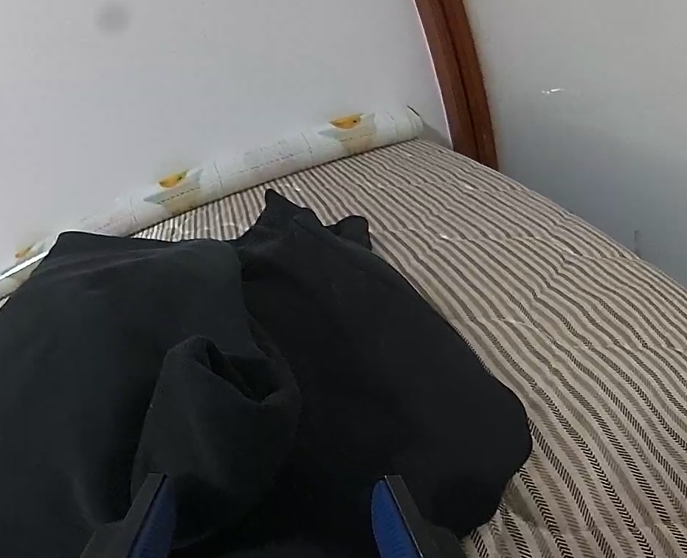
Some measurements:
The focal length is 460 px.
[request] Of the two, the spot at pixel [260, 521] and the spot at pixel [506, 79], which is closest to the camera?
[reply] the spot at pixel [260, 521]
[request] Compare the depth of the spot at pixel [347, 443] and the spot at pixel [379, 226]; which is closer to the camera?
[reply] the spot at pixel [347, 443]
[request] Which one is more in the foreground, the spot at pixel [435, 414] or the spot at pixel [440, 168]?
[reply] the spot at pixel [435, 414]
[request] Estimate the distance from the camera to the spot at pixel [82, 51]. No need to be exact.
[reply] 49 cm
